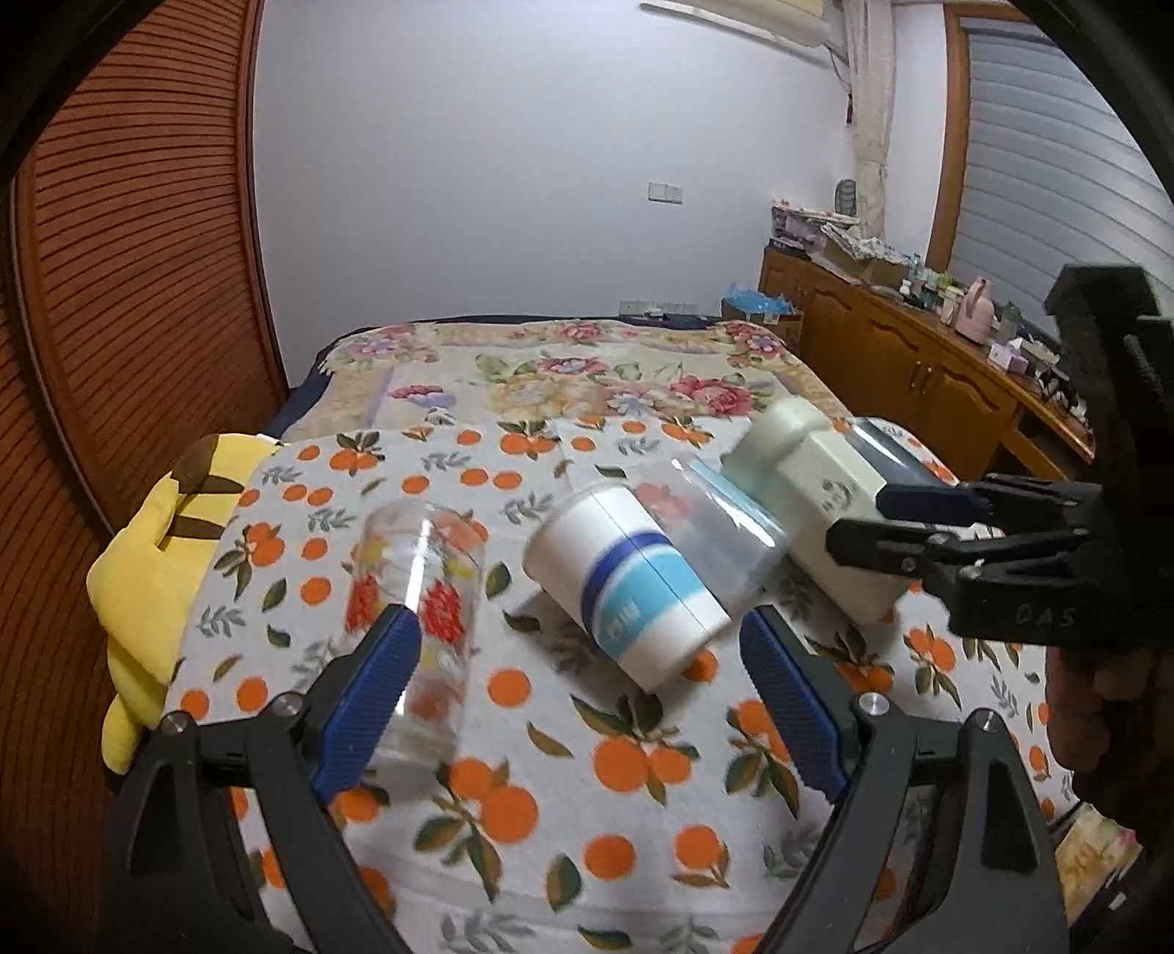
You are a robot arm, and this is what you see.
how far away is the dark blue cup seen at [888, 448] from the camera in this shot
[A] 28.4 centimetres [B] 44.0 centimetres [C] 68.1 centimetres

A

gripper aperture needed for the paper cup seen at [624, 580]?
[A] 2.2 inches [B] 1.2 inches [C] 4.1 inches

A

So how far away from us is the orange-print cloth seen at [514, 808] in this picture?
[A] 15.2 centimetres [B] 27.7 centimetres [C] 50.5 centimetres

A

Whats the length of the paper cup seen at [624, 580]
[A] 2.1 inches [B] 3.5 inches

B

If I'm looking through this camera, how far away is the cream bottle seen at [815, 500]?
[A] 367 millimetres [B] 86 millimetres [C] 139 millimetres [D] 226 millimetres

D

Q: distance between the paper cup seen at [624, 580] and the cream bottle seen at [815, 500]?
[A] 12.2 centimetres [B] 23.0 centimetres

A

